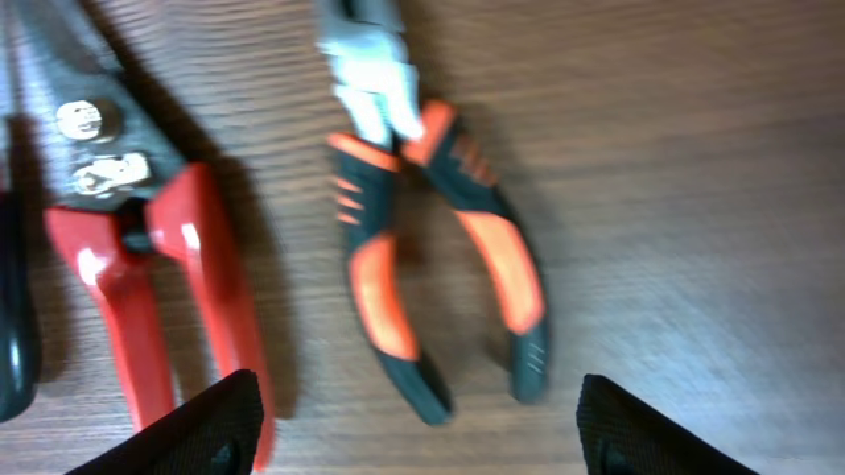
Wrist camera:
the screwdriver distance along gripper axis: 40 millimeters
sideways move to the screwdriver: 129 millimeters left
